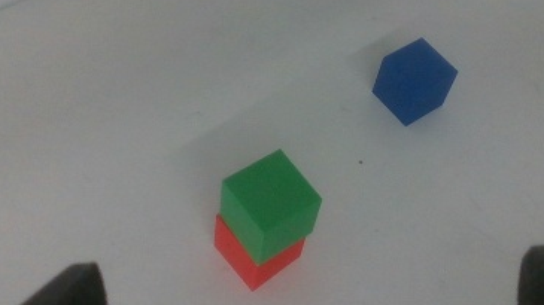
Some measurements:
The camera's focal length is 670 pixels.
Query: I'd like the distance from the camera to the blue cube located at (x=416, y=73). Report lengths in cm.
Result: Maybe 61.6 centimetres.
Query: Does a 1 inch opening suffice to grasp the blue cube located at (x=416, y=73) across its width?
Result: No.
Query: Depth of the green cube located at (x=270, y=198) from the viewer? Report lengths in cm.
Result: The depth is 44.8 centimetres.
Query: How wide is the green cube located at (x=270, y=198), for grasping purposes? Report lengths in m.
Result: About 0.064 metres, judging by the image.
